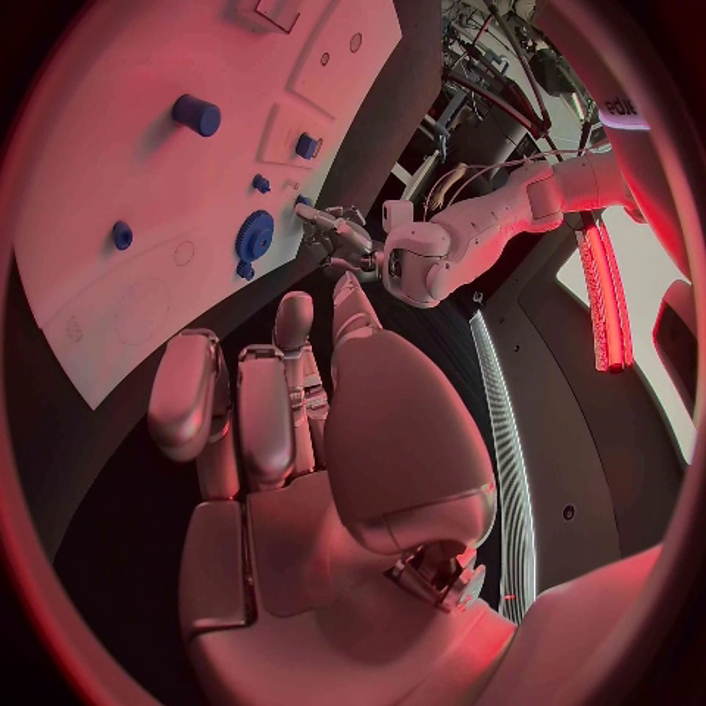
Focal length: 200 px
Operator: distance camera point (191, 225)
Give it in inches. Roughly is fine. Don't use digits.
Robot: five inches
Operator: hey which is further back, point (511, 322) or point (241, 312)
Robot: point (511, 322)
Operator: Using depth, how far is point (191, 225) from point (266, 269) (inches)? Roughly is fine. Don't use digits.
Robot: seven inches
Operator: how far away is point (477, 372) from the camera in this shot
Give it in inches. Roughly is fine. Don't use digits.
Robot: seventy-six inches
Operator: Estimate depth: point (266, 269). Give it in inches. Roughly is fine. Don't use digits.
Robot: thirteen inches
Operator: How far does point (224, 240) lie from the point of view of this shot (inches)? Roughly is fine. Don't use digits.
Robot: seven inches
